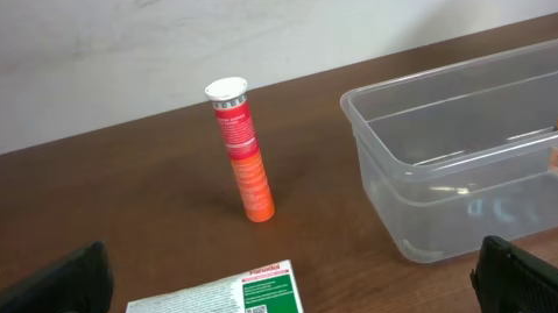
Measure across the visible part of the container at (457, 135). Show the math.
True size ≈ 16.2 cm
Edge pixels: (502, 54), (547, 228)
Size in pixels = sqrt((547 - 502)^2 + (228 - 54)^2) = 180 px
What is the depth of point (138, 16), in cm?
55.6
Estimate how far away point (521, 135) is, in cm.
40.4
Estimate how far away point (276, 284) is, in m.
0.260
